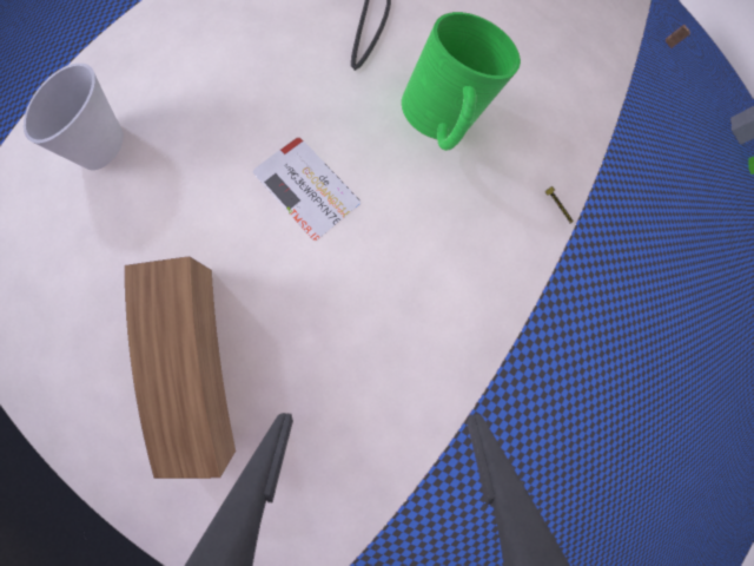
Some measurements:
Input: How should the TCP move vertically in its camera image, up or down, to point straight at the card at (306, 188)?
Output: Up
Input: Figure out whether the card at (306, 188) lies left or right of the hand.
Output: Left
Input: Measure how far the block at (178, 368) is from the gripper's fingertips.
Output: 6.2 inches
